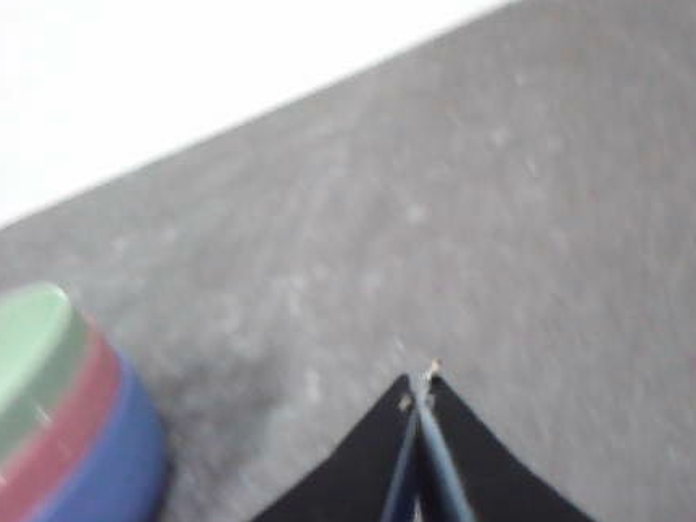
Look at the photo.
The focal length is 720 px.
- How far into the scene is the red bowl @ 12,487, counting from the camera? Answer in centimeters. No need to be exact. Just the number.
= 30
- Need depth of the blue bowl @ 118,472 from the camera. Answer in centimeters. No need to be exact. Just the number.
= 34
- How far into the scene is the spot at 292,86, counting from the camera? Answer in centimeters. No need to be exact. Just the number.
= 83
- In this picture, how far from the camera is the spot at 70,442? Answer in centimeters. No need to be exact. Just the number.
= 32
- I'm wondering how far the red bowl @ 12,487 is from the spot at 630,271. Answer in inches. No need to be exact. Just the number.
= 11
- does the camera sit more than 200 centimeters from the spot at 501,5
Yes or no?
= No
